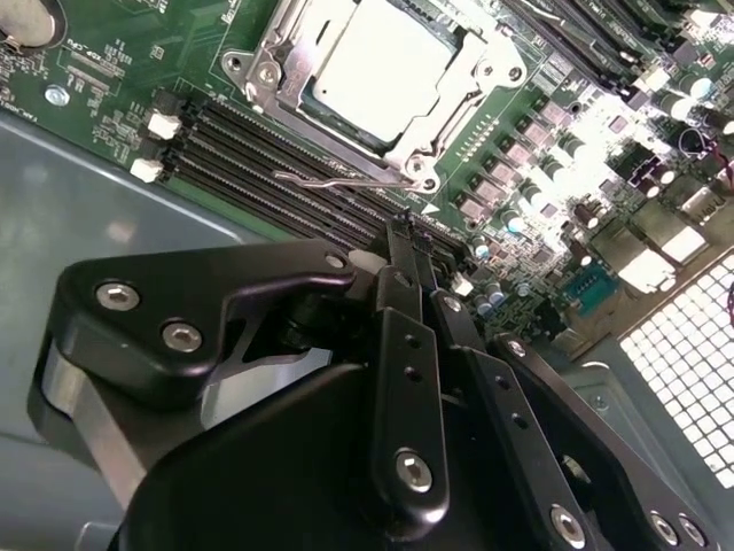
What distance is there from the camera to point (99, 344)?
0.067 m

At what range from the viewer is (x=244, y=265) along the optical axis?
9.5 centimetres

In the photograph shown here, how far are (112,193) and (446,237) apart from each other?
149 mm

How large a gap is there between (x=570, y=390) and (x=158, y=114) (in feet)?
0.530

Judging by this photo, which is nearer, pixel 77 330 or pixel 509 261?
pixel 77 330

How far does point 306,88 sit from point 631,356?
189mm

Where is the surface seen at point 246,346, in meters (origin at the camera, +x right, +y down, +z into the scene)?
(-0.026, 0.016, 0.099)

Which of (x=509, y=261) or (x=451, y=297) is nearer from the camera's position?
(x=451, y=297)

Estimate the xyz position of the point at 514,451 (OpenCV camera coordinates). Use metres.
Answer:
(0.024, 0.029, 0.074)

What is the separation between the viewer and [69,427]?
76 mm

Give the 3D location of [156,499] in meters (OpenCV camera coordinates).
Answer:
(-0.025, 0.027, 0.053)

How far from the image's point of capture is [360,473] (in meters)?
0.064

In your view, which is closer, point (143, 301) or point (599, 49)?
point (143, 301)

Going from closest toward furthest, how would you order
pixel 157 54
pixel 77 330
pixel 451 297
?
pixel 77 330 < pixel 451 297 < pixel 157 54

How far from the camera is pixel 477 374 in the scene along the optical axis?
0.304ft

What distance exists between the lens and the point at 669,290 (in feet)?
0.686

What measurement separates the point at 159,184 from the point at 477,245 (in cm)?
14.7

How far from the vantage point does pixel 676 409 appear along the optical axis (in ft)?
0.612

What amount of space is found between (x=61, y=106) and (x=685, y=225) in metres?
0.264

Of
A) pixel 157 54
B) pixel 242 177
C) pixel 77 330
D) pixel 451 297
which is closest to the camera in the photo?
pixel 77 330

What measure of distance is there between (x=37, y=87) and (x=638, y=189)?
0.253m

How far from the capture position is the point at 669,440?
0.601 feet

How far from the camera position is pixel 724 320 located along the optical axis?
185mm
